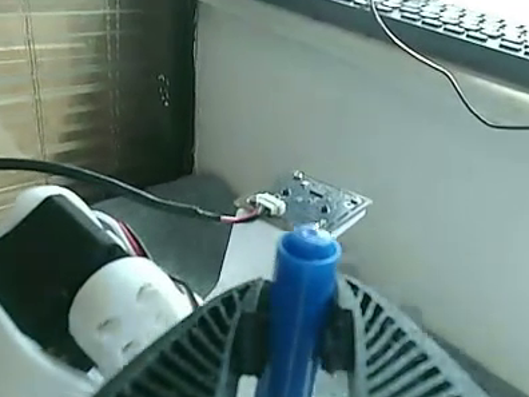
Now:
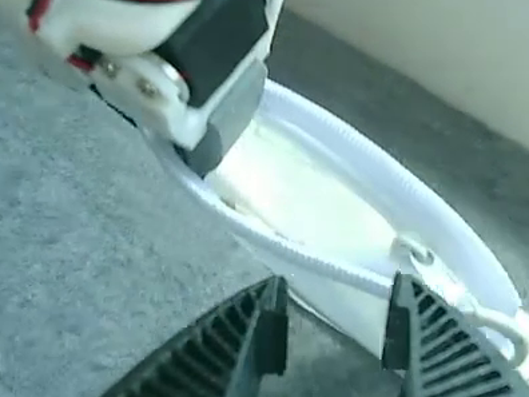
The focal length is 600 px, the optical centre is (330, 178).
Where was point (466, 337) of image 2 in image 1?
on the gripper
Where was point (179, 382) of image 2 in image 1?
on the gripper
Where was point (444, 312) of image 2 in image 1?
on the gripper
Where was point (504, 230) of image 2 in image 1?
out of view
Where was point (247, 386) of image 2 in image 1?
on the gripper
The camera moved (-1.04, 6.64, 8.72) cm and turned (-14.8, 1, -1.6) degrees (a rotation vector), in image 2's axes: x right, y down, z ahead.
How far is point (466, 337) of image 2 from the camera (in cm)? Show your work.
Same point in image 1: it moves with the camera, so can't triangulate
Estimated depth ≈ 10.7 cm
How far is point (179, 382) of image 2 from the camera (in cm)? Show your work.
Same point in image 1: it moves with the camera, so can't triangulate
Estimated depth ≈ 9.3 cm
